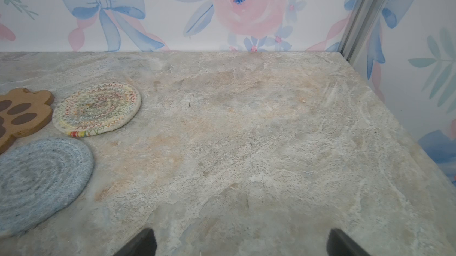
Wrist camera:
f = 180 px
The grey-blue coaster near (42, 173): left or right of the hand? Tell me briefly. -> The answer is left.
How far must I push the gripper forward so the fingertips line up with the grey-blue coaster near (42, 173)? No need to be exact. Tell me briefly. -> Roughly 4in.
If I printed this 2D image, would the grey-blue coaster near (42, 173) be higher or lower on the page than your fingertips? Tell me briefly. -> The grey-blue coaster near (42, 173) is higher in the 2D image.
